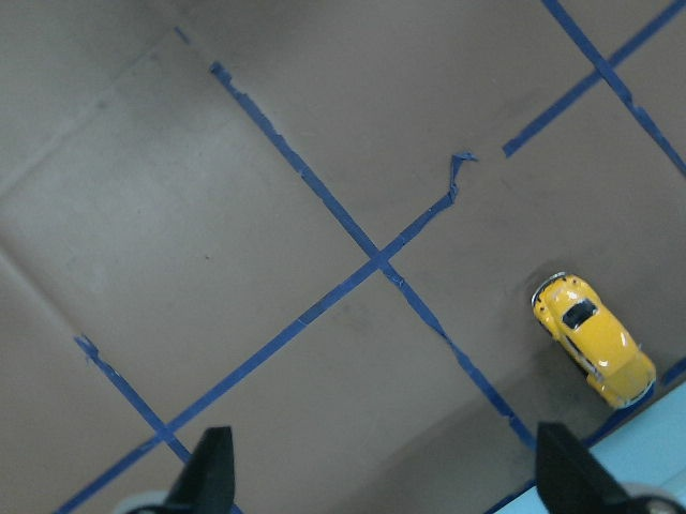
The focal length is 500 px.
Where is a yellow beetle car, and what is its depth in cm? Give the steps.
Location: (568, 307)
Opposite edges: (546, 281), (640, 398)
Apparent size = sqrt((640 - 546)^2 + (398 - 281)^2) = 150 px
Real size ≈ 12.3 cm
Depth = focal length * real size / apparent size = 500 * 12.3 / 150 = 41.0 cm
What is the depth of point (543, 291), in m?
0.406
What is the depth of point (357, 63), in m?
0.403
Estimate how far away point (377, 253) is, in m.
0.416
